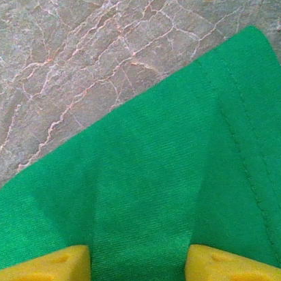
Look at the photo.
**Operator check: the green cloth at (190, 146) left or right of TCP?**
Going by the photo, right.

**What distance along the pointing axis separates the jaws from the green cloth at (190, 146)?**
The green cloth at (190, 146) is 0.6 in ahead.

